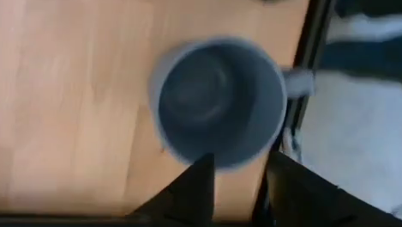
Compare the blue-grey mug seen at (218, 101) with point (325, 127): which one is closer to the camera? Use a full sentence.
Of the blue-grey mug seen at (218, 101) and point (325, 127), the lower depth value goes to the blue-grey mug seen at (218, 101).
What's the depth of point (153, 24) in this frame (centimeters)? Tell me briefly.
Looking through the camera, point (153, 24) is about 24.0 centimetres away.
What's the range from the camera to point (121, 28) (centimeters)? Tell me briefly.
The camera's distance to point (121, 28) comes out to 23.4 centimetres.
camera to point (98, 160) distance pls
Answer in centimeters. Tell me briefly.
The camera is separated from point (98, 160) by 25.3 centimetres.
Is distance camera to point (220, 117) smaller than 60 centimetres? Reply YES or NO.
YES.
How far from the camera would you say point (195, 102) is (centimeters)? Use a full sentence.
From where the picture was taken, point (195, 102) is about 26.2 centimetres away.
